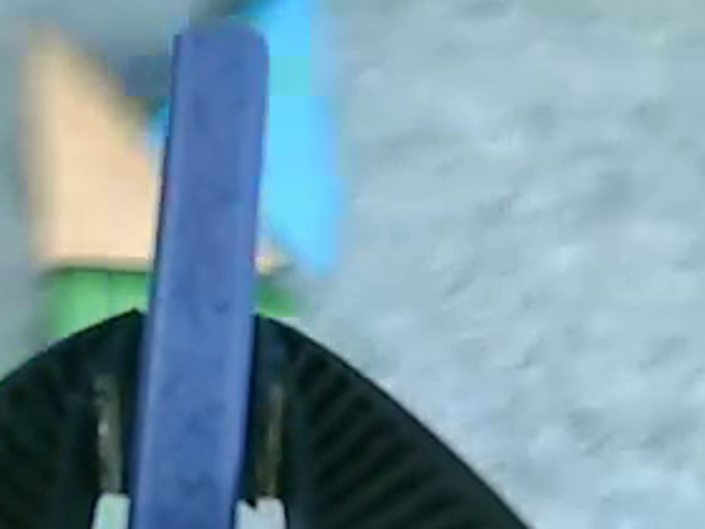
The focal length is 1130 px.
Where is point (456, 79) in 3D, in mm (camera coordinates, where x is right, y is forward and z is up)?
(15, 162, 26)

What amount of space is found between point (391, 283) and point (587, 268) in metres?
0.03

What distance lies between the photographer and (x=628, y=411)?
19.4 centimetres

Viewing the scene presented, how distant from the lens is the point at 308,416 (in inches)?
4.26

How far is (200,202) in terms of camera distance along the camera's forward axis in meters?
0.10

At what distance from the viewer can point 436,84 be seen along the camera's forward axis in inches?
6.40

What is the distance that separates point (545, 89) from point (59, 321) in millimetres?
79

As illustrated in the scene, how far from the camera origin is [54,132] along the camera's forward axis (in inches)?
6.06

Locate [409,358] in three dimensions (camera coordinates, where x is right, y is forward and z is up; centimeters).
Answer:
(0.9, 18.6, -1.5)

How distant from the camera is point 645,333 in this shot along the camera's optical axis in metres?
0.19

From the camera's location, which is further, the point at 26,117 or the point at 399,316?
the point at 399,316

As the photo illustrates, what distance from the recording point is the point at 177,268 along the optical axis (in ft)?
0.34

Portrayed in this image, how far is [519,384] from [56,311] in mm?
75

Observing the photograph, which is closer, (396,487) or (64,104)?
(396,487)

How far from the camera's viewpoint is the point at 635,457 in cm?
19.8

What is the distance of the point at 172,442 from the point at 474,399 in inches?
3.65
